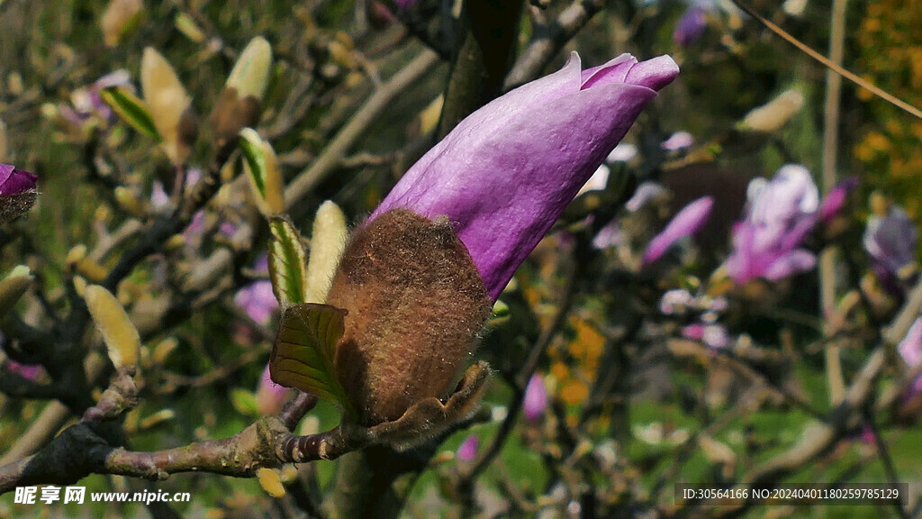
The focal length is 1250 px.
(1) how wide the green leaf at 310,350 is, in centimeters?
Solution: 1.3 cm
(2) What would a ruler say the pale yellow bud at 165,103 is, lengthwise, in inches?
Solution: 1.0 in
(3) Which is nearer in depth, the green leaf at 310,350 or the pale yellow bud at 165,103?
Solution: The green leaf
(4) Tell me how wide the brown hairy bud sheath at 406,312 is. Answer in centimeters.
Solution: 2.1 cm
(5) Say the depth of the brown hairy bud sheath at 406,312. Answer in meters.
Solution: 0.170 m
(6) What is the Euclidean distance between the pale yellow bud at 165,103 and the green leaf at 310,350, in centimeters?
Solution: 12.0 cm
